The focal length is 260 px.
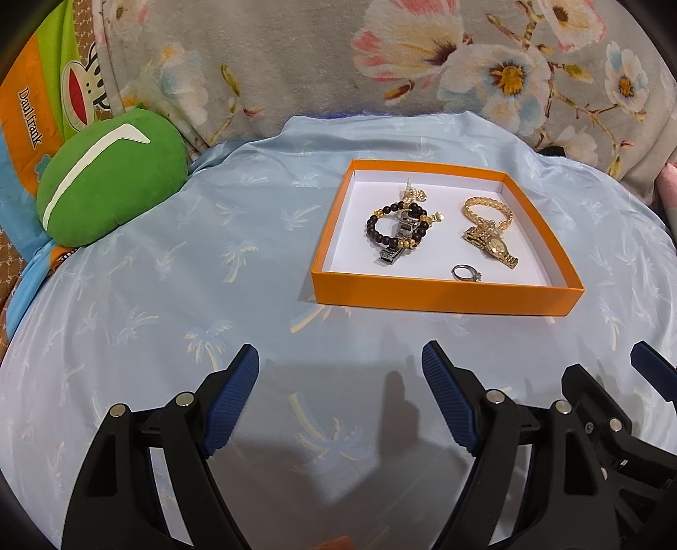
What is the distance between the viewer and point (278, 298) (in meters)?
0.19

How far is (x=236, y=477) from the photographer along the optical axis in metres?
0.10

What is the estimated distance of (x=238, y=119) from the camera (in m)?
0.40

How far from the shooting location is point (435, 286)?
0.15m

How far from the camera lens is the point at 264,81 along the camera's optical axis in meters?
0.34

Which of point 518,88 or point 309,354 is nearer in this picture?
point 309,354

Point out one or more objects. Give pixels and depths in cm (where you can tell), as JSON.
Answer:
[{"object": "pale blue sheet", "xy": [169, 296], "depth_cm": 19.7}, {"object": "green plush cushion", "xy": [110, 177]}]

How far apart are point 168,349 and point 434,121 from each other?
44.7 cm

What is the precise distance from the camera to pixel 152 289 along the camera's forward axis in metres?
0.21

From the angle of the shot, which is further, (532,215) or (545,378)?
(532,215)

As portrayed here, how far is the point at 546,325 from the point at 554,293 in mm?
27

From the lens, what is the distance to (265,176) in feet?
1.16

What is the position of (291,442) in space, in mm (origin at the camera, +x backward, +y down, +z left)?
(-113, 87, 24)

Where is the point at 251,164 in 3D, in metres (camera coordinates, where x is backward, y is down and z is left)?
(-0.375, -0.176, 0.139)

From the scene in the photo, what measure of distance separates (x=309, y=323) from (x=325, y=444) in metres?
0.08

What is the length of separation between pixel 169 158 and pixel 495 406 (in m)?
0.55

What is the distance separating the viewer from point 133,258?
0.809ft

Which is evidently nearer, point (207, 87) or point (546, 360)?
point (546, 360)
